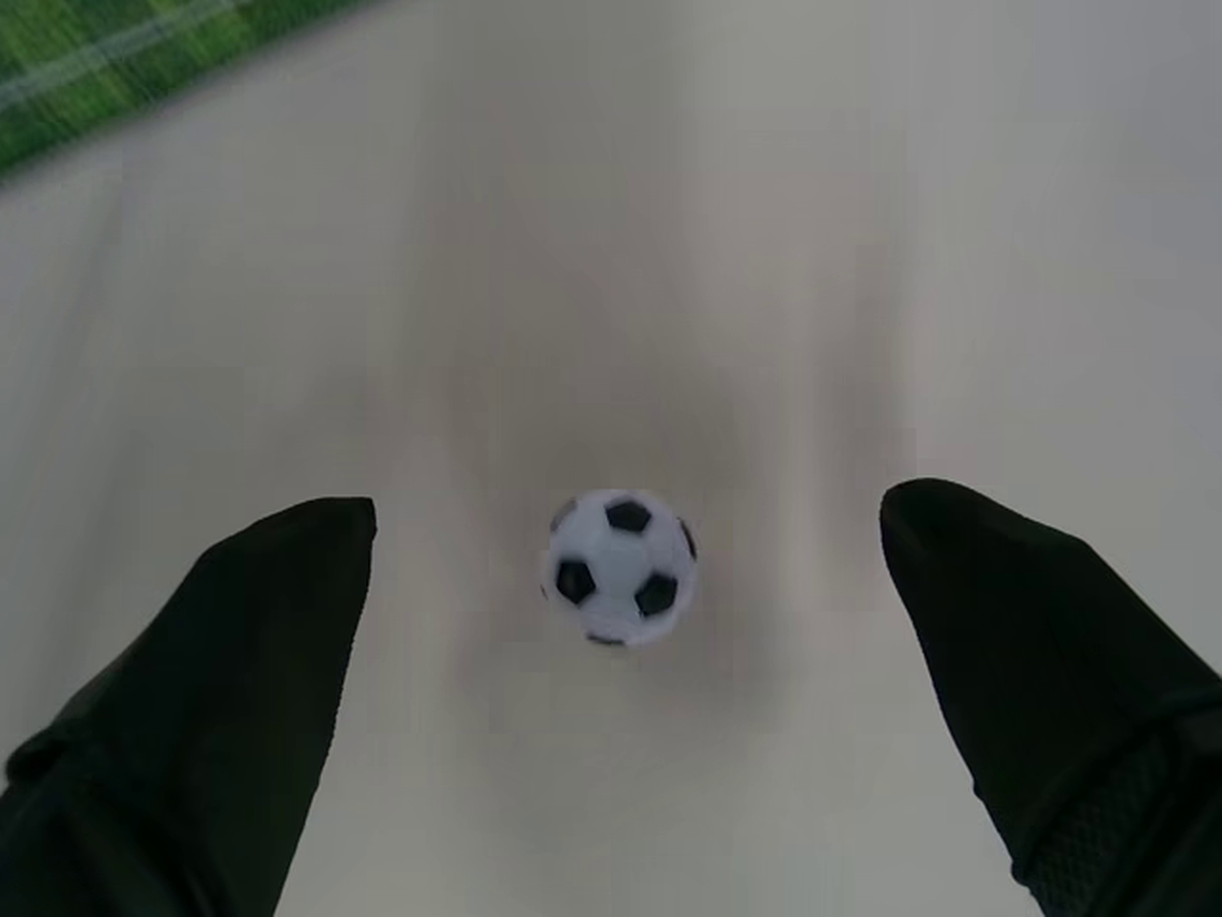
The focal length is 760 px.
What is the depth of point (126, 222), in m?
0.140
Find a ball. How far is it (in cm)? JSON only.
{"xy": [621, 566], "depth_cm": 9.9}
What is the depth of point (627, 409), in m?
0.133
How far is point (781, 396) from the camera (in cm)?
13.6
